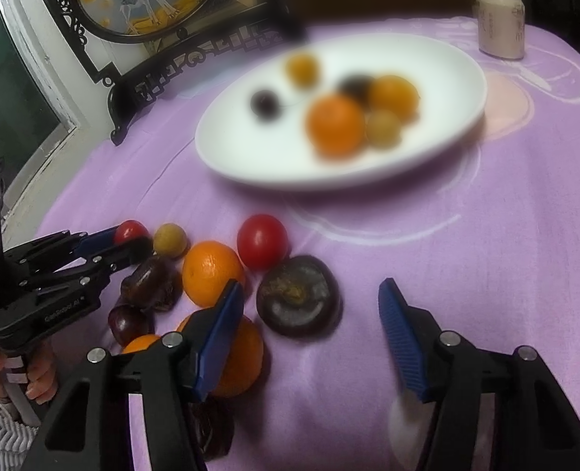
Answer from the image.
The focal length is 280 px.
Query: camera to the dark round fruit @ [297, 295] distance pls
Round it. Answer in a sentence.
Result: Seen from the camera, the dark round fruit @ [297, 295] lies at a depth of 13 cm.
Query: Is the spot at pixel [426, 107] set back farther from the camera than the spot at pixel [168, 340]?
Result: yes
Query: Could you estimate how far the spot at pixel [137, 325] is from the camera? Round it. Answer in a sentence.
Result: The distance between the lens and the spot at pixel [137, 325] is 15 cm.
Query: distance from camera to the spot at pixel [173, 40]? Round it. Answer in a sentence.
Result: From where the picture was taken, the spot at pixel [173, 40] is about 105 cm away.
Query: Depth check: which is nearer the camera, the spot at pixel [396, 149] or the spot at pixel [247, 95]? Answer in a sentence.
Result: Checking the spot at pixel [396, 149] against the spot at pixel [247, 95], the one with less depth is the spot at pixel [396, 149].
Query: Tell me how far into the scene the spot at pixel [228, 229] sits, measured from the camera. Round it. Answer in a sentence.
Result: Looking through the camera, the spot at pixel [228, 229] is about 19 cm away.
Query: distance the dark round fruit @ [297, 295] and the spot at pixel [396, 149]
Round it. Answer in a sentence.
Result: The Euclidean distance from the dark round fruit @ [297, 295] to the spot at pixel [396, 149] measures 12 cm.
